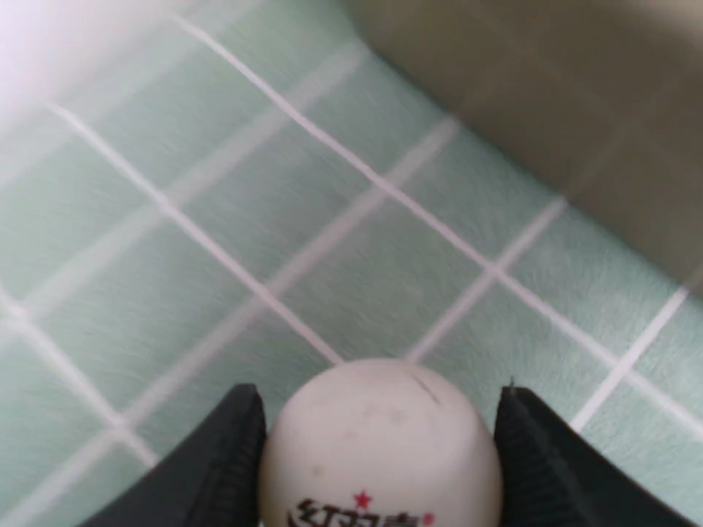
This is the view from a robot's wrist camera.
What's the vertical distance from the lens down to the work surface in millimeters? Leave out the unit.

157

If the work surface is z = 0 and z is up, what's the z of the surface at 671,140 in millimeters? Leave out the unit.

56

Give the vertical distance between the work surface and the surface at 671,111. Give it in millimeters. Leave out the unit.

64

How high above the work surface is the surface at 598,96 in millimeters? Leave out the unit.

55

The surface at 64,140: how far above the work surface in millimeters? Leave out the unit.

0

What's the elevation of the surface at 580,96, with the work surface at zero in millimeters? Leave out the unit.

51

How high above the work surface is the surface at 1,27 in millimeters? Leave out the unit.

31

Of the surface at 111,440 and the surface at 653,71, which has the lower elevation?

surface at 111,440

